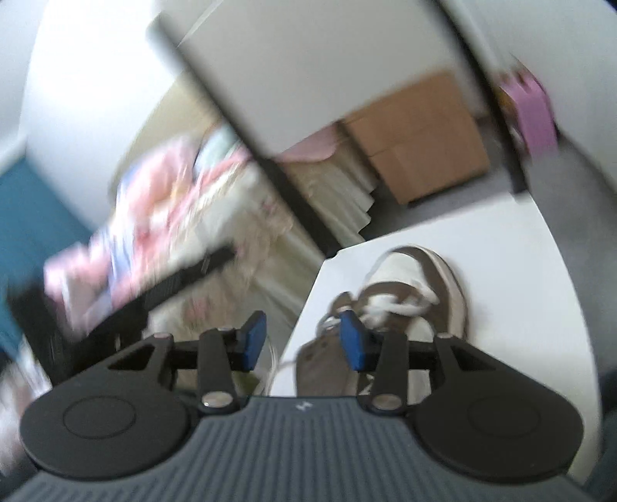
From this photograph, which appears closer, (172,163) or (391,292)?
(391,292)

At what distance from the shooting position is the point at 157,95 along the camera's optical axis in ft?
4.481

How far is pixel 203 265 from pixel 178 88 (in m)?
1.407

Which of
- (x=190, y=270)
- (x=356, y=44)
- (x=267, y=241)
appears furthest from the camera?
(x=267, y=241)

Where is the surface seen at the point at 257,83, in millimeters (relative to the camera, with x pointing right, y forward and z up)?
(-60, 333, 217)

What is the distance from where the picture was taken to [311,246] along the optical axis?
67.5 cm

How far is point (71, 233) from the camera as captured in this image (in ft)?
7.554

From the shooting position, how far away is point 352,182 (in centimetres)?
100.9

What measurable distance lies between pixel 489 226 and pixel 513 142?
0.108 metres

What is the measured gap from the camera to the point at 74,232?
2.336 metres

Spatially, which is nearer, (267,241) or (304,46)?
(304,46)

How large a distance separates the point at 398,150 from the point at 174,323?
866 mm

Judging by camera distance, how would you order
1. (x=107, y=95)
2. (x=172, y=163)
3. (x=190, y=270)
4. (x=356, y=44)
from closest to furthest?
1. (x=190, y=270)
2. (x=356, y=44)
3. (x=172, y=163)
4. (x=107, y=95)

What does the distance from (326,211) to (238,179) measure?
0.270m

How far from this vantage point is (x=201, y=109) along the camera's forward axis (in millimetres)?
1261

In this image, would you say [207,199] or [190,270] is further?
[207,199]

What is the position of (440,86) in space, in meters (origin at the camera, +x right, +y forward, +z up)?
(0.429, 0.719, 0.502)

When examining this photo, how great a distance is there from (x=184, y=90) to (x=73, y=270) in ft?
3.501

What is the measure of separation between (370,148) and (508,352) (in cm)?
87.4

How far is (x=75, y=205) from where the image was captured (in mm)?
2313

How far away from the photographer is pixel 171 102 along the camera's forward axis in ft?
4.179

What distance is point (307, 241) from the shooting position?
2.223 feet

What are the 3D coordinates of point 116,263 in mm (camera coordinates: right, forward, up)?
(-529, 696, -44)
